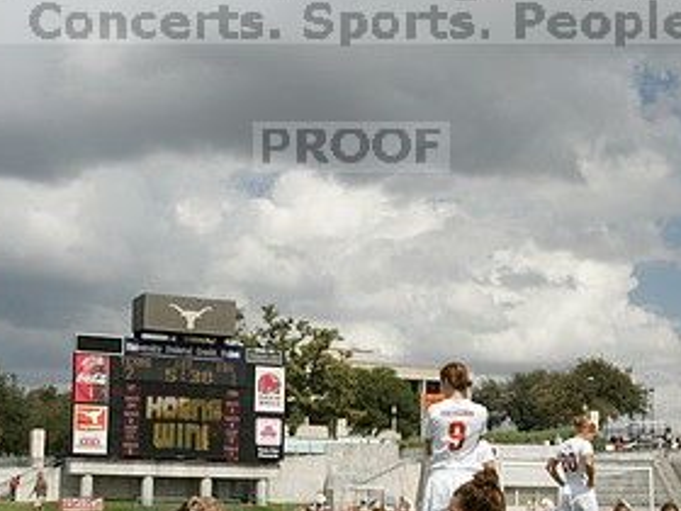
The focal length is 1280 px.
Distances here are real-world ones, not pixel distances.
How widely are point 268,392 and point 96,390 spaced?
7.31 m

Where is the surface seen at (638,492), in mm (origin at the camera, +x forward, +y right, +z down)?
(59970, 14192, 11312)

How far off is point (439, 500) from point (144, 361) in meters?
40.7

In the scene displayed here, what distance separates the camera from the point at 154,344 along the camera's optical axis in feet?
186

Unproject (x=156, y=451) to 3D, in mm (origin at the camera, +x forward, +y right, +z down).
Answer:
(50286, -7298, 7801)

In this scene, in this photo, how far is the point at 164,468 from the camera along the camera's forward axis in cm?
5045

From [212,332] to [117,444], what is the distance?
9979 mm

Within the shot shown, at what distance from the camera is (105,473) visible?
50.1 meters

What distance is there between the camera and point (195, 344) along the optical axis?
191 ft

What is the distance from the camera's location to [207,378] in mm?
51558

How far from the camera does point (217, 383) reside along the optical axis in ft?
169

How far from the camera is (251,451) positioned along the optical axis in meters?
51.8

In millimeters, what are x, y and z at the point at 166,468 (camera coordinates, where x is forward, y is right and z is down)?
(50447, -6941, 8512)

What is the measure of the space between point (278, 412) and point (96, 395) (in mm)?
7795

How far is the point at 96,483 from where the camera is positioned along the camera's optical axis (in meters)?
55.3

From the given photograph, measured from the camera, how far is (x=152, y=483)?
52.2 meters
